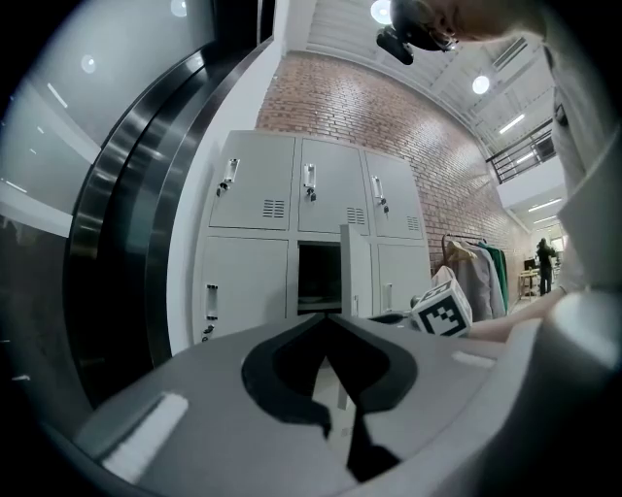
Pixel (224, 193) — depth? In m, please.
roughly 0.435 meters
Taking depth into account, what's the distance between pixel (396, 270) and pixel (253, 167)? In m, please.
roughly 0.642 meters
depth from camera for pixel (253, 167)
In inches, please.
roughly 18.6 inches
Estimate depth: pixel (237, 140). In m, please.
roughly 0.487 meters
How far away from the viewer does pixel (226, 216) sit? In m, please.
roughly 0.425 meters
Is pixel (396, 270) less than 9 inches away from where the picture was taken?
no
